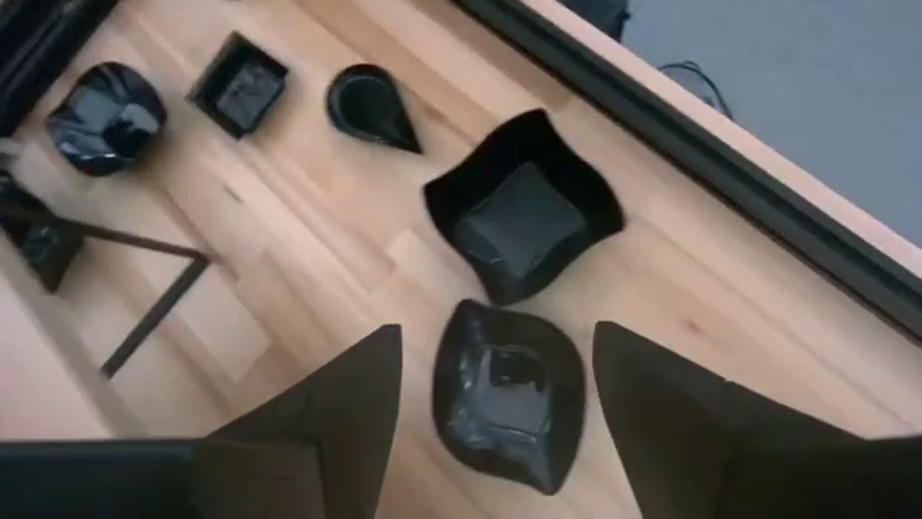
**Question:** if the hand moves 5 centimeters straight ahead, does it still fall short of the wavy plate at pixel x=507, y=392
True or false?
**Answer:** True.

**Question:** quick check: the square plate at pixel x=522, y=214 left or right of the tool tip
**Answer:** Easy: right.

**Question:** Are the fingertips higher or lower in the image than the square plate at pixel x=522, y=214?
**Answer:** The fingertips are lower in the image.

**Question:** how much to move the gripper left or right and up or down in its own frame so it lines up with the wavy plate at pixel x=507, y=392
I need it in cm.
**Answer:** It's 1.7 centimeters to the right and 10.4 centimeters down.

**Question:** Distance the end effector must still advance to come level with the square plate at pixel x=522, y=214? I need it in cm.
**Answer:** 18.4 centimeters or so.

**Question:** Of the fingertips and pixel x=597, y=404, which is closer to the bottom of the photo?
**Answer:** Pixel x=597, y=404 is closer to the bottom edge than the fingertips.

